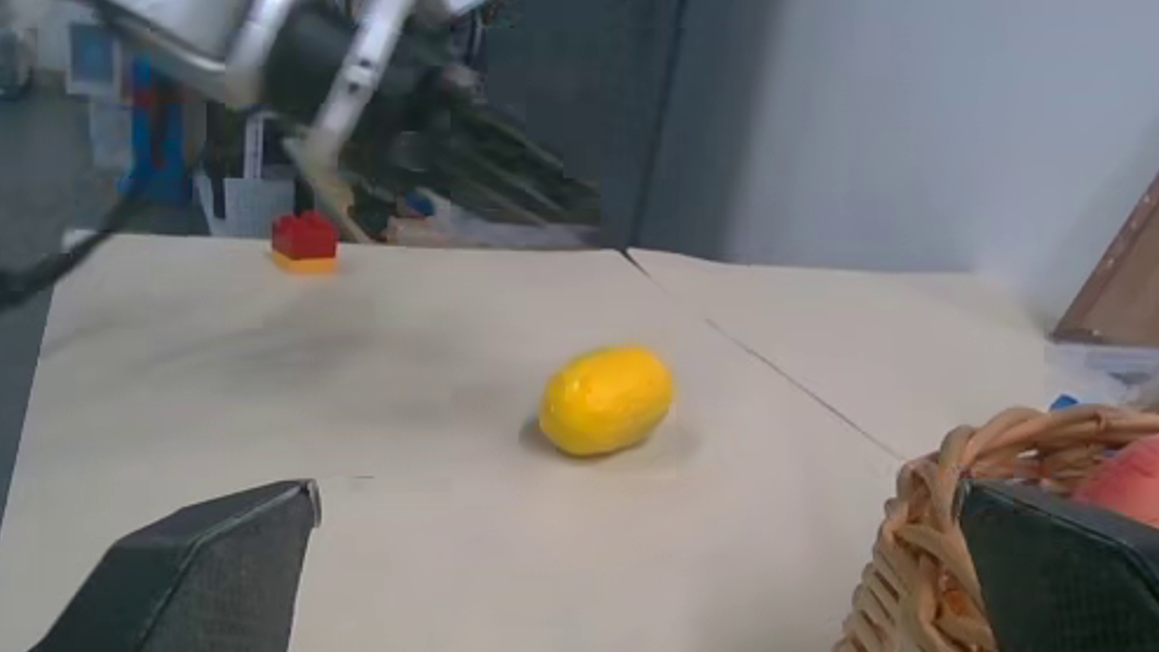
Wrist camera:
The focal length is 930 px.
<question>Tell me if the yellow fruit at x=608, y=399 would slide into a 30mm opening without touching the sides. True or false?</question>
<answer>False.</answer>
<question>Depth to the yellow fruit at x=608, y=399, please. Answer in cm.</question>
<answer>39.3cm from the camera.</answer>
